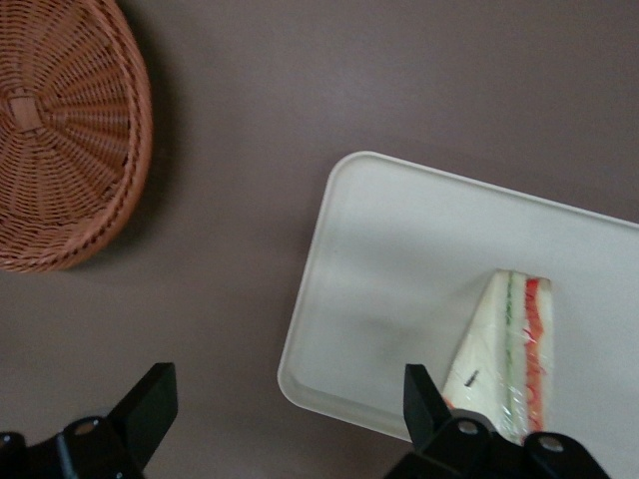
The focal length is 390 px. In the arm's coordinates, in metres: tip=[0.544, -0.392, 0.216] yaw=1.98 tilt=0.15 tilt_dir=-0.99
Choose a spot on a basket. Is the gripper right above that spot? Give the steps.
Basket: at (76, 125)
Spot straight below the gripper: (340, 257)
Offset right in the picture ≈ -0.247 m
Offset up in the picture ≈ 0.126 m
Picture right, in the arm's axes = (cos(yaw), sin(yaw)) = (cos(1.98), sin(1.98)) = (-0.398, 0.917)
Picture up, in the arm's axes = (-sin(yaw), cos(yaw)) = (-0.917, -0.398)
Move = offset right × picture right + offset up × picture up = -0.247 × (-0.398, 0.917) + 0.126 × (-0.917, -0.398) = (-0.017, -0.277) m
Goal = tip + move = (0.544, -0.392) + (-0.017, -0.277) = (0.527, -0.669) m
Distance to move = √((-0.017)² + (-0.277)²) = 0.278 m
Lined up (within 0.02 m)? 0.278 ≥ 0.02, so no
